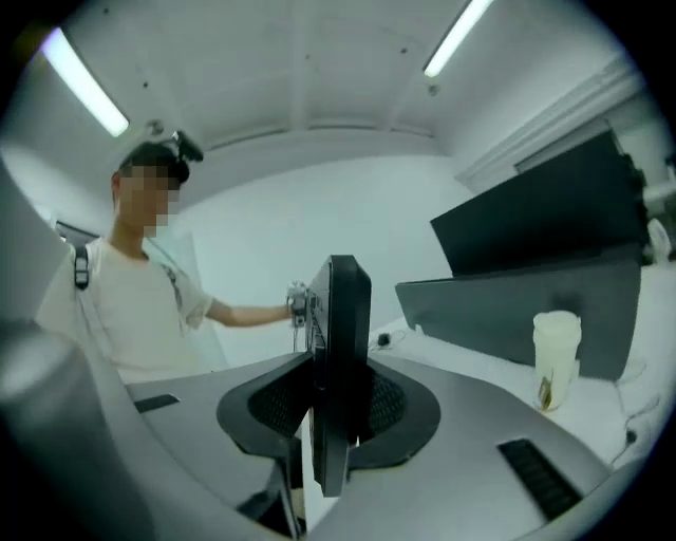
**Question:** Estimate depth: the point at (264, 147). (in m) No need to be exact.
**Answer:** The point at (264, 147) sits about 1.79 m away.

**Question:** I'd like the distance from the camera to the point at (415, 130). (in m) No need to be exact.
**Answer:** Estimated at 2.34 m.

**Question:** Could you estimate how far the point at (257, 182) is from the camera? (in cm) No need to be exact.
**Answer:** 166 cm or so.

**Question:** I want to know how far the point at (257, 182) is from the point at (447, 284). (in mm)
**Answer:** They're about 2080 mm apart.

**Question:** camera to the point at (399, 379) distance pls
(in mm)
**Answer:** The camera is 65 mm from the point at (399, 379).

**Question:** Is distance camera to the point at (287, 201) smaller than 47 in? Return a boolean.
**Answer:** False

